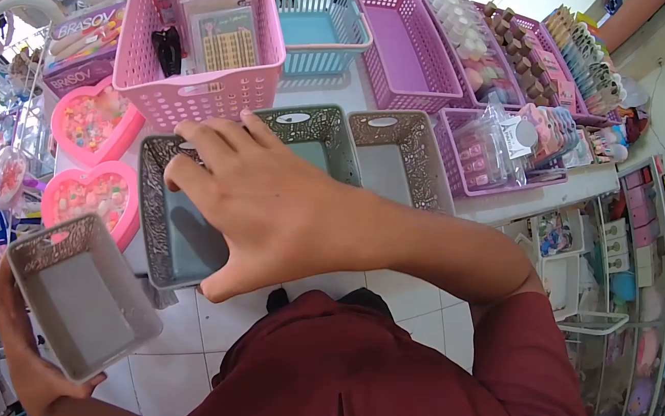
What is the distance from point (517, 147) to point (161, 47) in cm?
49.0

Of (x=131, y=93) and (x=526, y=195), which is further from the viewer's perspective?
(x=526, y=195)

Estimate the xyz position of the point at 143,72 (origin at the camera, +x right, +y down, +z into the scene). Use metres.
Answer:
(-0.231, -0.173, 0.318)

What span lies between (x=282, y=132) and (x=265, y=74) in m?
0.084

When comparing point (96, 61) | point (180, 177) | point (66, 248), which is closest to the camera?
point (180, 177)

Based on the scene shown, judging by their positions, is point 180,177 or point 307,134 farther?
point 307,134

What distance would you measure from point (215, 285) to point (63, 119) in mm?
354

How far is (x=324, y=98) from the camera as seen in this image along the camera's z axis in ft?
1.392

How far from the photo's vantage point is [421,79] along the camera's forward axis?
46.9 centimetres

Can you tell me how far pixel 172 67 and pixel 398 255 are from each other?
391mm

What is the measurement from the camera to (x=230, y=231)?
19.4cm

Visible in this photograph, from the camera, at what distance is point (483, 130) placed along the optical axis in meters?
0.374

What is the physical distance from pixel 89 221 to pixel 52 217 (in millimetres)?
121

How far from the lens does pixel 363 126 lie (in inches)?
14.48

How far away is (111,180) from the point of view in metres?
0.319

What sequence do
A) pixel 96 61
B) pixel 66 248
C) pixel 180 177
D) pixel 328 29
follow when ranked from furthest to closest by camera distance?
pixel 328 29 > pixel 96 61 > pixel 66 248 > pixel 180 177

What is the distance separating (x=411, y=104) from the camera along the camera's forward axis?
414mm

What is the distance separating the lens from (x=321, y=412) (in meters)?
0.226

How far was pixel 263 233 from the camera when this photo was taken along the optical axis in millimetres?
188

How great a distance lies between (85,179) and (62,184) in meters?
0.045

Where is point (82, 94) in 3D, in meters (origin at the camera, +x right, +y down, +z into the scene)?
(-0.345, -0.163, 0.319)

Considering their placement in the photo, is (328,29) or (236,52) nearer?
(236,52)

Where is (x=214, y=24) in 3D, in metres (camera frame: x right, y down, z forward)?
(-0.143, -0.239, 0.336)
